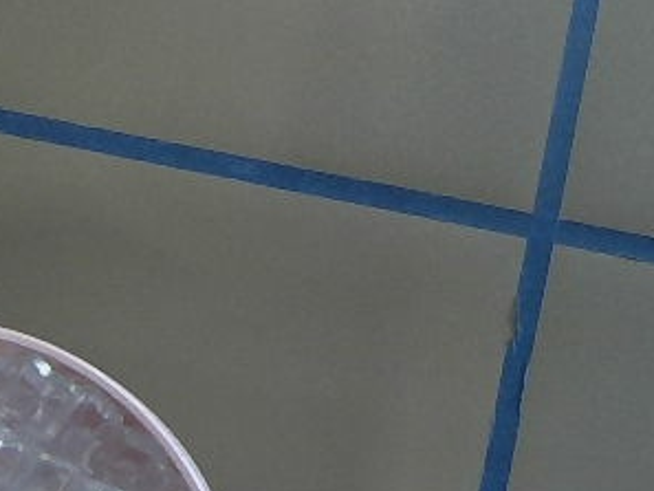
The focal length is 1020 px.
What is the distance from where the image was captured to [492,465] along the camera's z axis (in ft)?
1.30

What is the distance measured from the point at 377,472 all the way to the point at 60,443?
0.12 metres

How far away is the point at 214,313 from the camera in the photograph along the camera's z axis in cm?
41.0

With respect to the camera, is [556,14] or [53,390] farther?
[556,14]

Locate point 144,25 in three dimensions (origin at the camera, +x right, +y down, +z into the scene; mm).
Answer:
(-77, -93, 424)

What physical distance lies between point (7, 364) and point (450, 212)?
0.17 metres

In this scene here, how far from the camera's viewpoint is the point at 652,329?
395 mm

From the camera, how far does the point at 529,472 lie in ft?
1.29

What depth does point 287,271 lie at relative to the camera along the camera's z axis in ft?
1.34

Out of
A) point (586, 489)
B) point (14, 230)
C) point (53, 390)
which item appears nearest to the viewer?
point (53, 390)

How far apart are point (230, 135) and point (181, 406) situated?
0.11 meters

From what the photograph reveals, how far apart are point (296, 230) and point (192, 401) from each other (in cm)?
7.9

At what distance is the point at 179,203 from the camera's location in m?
0.42

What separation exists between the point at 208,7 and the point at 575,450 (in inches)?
9.10

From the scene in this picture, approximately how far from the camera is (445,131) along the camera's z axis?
40.9cm

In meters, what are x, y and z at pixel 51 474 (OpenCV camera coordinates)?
(-0.094, 0.078, 0.355)

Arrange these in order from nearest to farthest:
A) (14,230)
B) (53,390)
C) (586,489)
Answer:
(53,390) → (586,489) → (14,230)

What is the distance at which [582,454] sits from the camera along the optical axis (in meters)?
0.39

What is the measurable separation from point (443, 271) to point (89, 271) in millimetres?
143

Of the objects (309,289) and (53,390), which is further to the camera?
(309,289)

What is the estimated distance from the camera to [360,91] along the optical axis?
1.356ft

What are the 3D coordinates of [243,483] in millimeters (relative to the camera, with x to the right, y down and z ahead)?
(-33, 92, 404)

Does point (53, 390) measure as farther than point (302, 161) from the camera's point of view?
No
